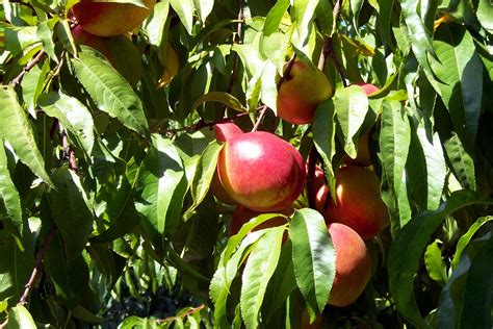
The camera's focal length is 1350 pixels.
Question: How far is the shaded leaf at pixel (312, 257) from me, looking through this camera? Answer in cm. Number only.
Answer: 104.3

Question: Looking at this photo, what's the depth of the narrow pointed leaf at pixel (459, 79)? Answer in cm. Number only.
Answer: 102.5

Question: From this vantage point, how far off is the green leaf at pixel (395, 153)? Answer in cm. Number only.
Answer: 108.2

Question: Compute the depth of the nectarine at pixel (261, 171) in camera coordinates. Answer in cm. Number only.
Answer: 115.3

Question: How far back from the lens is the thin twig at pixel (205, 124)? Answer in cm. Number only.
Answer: 124.0

